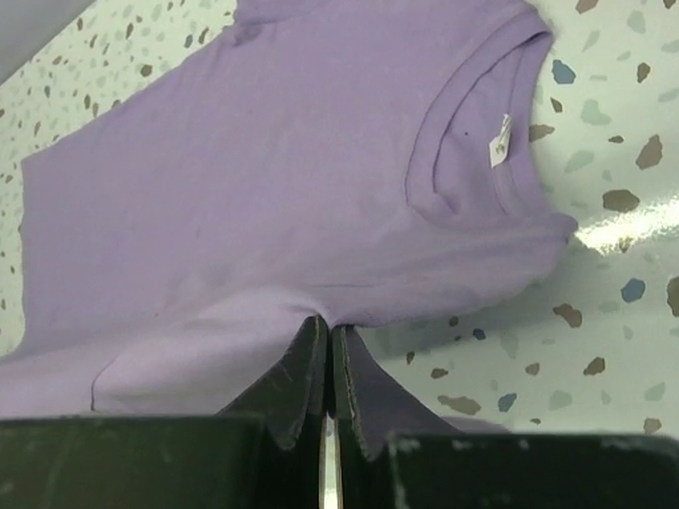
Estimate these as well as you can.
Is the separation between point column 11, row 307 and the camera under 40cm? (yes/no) no
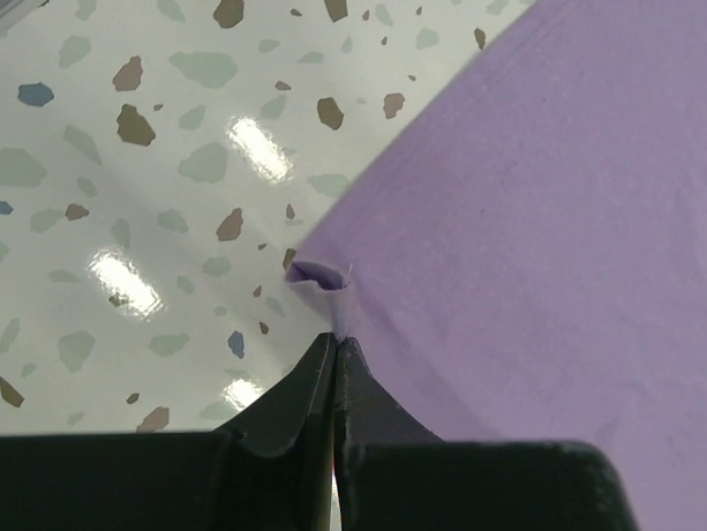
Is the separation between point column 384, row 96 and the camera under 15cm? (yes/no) no
